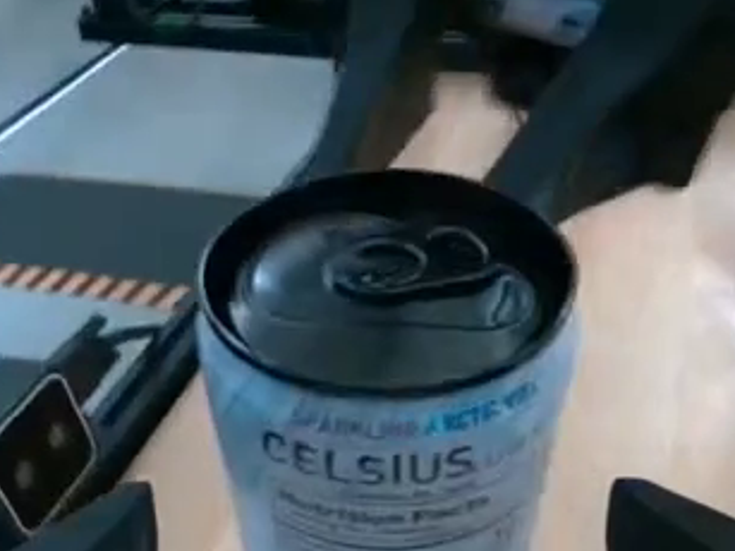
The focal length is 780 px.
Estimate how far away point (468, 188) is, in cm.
12.1
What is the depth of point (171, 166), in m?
2.114
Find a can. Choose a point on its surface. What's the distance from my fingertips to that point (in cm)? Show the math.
Where the fingertips would meet: at (382, 522), depth ≈ 10.9 cm
Can: at (379, 485), depth ≈ 10.4 cm
Forward = object depth − fingertip depth = 10.4 − 10.9 = -0.5 cm
Right of the fingertips ≈ -0.1 cm
Down from the fingertips ≈ -0.6 cm
Total distance = √(forward² + right² + down²) = √((-0.5)² + (-0.1)² + (-0.6)²) = 0.8 cm
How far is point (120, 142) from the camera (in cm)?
225.2
